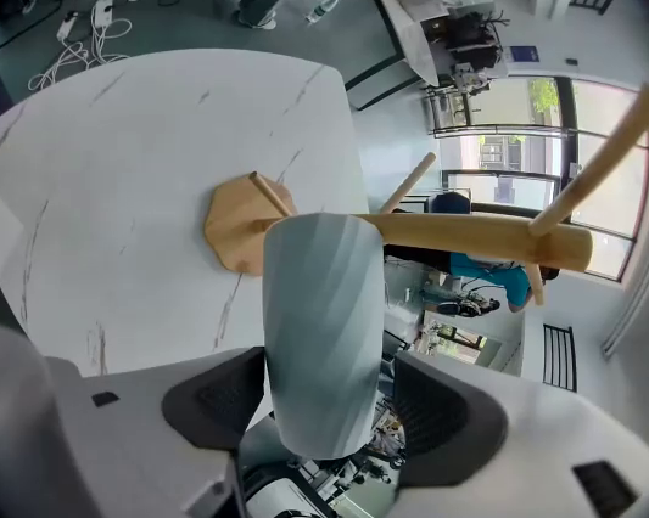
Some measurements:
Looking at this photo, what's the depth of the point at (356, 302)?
7.5 cm
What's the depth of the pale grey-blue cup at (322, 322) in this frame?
7.1 cm
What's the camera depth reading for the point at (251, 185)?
26.2 cm
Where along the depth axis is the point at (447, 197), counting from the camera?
174.9 cm
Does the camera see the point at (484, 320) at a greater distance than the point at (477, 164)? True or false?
True
